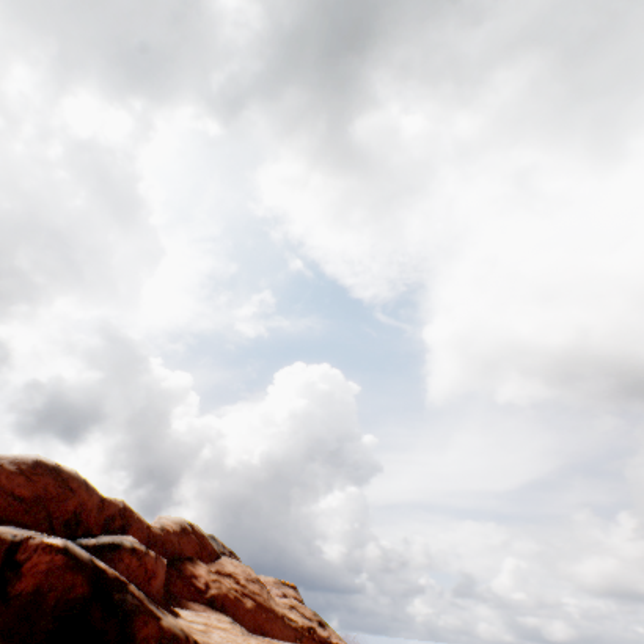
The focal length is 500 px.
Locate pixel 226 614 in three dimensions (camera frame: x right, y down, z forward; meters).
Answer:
(-5.94, 18.07, 28.92)

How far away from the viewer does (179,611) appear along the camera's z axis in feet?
77.9

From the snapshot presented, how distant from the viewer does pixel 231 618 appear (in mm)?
29027

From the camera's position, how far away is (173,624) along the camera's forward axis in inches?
771

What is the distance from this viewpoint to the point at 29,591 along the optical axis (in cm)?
1641

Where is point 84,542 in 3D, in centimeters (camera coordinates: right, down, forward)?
(-1081, 1007, 2077)

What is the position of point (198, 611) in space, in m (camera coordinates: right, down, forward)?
(-7.07, 16.51, 26.51)

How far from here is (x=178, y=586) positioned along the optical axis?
27895 millimetres

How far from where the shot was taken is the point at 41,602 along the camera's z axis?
16.5 metres

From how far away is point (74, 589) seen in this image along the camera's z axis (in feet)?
56.4

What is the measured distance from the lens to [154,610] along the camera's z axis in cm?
1944

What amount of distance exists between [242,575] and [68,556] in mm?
19012

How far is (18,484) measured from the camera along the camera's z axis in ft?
72.4
